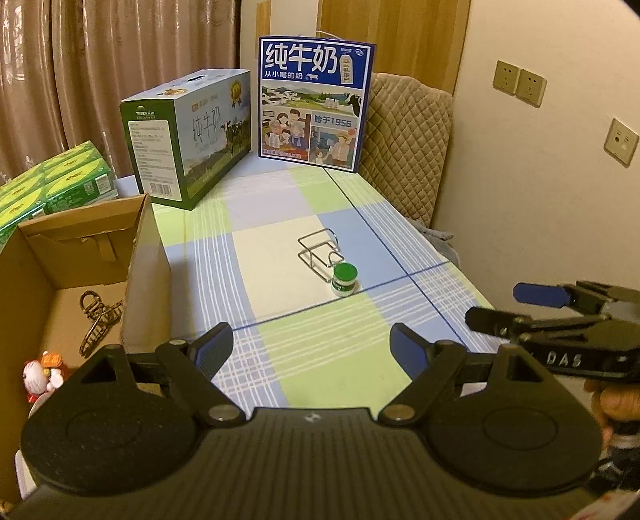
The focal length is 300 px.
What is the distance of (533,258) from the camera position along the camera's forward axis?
69.8 centimetres

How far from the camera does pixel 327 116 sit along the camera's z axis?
0.55 metres

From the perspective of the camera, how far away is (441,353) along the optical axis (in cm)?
8.8

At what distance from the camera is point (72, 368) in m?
0.25

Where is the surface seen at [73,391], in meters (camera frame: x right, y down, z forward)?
(-0.063, 0.036, 0.053)

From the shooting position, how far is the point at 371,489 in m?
0.04

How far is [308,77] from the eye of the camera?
508 millimetres

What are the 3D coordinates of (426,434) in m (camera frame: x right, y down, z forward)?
(0.024, 0.038, 0.052)

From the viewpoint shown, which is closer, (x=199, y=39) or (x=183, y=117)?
(x=183, y=117)

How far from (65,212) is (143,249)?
0.14 meters

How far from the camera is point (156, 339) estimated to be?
24.8cm

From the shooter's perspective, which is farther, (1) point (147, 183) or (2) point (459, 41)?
(2) point (459, 41)

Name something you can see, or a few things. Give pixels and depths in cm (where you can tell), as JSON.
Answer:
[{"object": "green milk carton case", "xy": [188, 136], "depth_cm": 42.0}, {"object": "open cardboard box", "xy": [80, 248], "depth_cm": 30.0}, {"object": "small cat figurine", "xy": [42, 372]}, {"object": "green lid", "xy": [344, 279], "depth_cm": 36.1}, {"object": "blue milk case", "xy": [314, 100], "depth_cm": 53.8}, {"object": "bent wire stand", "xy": [319, 251]}]

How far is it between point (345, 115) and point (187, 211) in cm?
35.3

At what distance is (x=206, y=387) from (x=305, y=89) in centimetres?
58.2

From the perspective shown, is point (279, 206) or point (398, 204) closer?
point (279, 206)

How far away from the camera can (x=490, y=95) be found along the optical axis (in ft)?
2.23

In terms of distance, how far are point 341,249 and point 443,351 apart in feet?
1.18
